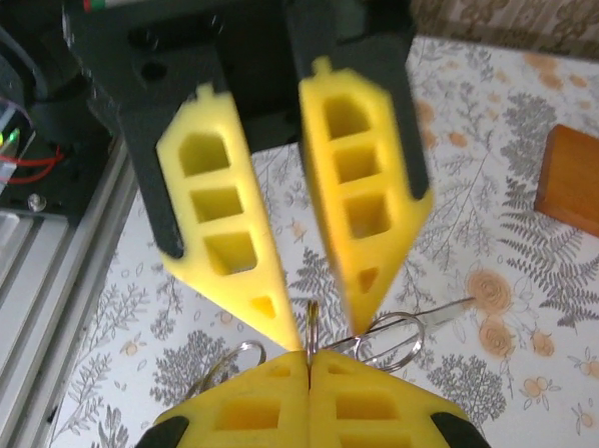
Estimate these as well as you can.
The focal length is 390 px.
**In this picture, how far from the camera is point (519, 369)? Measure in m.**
0.305 m.

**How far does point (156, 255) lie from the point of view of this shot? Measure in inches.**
12.9 in.

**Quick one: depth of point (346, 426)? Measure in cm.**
6.1 cm.

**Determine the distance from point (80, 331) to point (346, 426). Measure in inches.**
11.6 in.

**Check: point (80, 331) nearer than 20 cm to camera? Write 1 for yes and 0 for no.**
0

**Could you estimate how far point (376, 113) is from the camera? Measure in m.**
0.093 m.

